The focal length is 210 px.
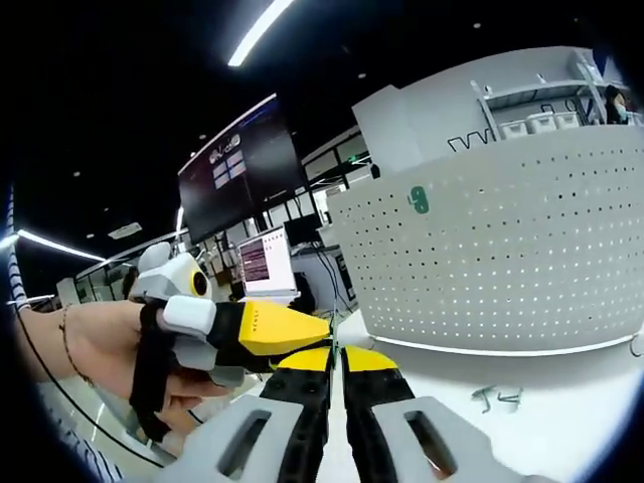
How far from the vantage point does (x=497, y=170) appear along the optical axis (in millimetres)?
219

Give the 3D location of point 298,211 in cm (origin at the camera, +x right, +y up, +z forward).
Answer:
(-84.0, 81.9, 482.9)

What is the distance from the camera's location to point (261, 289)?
2.705 feet

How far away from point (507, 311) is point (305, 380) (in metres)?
0.362

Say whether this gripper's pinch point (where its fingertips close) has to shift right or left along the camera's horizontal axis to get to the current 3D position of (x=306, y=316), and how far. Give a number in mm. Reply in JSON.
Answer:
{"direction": "left", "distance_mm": 27}

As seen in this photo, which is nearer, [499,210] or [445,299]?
[499,210]

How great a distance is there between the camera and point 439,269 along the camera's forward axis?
1.109 ft

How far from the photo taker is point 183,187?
0.748 m

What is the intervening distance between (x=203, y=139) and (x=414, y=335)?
3.410m

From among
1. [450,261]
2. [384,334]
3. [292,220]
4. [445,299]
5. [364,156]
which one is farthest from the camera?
[364,156]

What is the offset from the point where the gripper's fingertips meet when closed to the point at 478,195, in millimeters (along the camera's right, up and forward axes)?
(199, 131, 126)

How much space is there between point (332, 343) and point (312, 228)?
293.7cm

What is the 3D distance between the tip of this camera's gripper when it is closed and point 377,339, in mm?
438

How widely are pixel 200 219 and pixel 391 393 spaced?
911mm

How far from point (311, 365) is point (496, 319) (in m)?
0.361

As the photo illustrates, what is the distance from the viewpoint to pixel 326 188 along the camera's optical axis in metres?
4.567

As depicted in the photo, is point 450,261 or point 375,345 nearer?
point 450,261

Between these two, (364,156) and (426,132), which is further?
(364,156)

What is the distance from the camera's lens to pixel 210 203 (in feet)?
2.322

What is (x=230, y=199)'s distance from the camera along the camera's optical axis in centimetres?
66.8

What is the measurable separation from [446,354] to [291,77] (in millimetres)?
2774

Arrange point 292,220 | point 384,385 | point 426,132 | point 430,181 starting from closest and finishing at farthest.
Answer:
point 384,385, point 430,181, point 426,132, point 292,220

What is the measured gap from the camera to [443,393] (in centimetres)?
26.8

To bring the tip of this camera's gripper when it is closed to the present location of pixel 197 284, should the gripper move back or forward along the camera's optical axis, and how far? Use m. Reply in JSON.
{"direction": "forward", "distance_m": 0.038}

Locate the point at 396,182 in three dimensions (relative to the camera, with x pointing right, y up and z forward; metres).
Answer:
(0.107, 0.111, 0.342)

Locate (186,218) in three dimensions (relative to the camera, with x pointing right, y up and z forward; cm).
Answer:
(-66.3, 12.7, 78.0)

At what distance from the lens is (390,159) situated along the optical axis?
275.7 centimetres
